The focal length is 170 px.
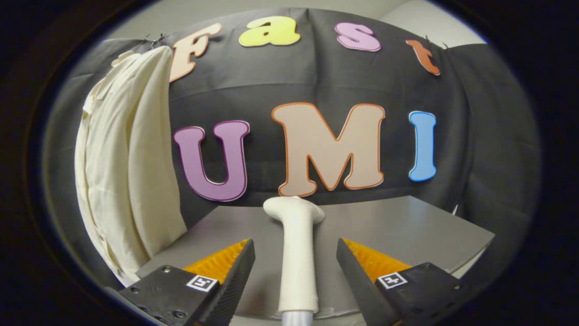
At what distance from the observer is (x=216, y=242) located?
24.3 centimetres

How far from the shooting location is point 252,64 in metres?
0.47

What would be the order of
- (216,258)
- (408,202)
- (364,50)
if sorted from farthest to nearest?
(364,50), (408,202), (216,258)

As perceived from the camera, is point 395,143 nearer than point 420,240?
No

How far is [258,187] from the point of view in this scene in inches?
20.98

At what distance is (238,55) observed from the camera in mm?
470

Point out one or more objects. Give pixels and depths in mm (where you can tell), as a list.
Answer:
- white garment steamer [297, 253]: 160 mm
- black cloth wall [480, 134]
- grey table [418, 233]: 209 mm
- cream shirt [126, 160]

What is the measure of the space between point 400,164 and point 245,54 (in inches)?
28.14

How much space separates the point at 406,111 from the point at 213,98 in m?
0.68

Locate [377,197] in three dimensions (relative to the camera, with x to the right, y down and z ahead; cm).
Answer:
(31.0, 13.9, 53.1)

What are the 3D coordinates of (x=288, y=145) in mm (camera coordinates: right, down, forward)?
(-4, -59, 503)

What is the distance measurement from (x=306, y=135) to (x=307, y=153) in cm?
6.4

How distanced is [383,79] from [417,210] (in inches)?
20.18

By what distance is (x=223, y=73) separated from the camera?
1.556 feet

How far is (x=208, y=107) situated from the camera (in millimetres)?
488

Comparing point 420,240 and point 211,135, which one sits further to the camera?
point 211,135

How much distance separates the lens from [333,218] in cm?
32.7

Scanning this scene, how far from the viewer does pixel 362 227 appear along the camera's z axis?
273mm
